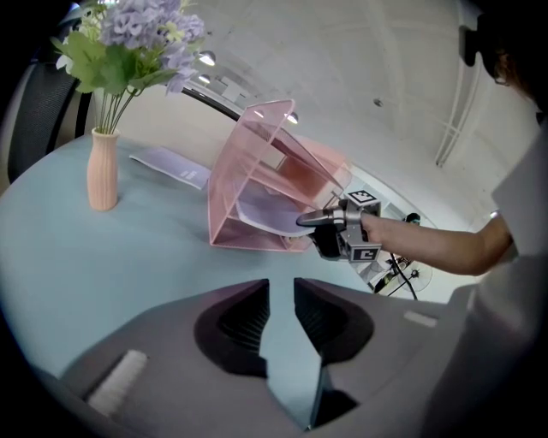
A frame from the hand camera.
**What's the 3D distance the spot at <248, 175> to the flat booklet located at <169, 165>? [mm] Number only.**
355

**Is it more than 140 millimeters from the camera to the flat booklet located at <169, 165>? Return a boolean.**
True

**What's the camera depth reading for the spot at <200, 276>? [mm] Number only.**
173

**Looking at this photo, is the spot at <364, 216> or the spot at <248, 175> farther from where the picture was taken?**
spot at <364, 216>

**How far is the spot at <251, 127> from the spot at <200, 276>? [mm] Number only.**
289

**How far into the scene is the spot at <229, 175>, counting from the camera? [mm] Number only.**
241

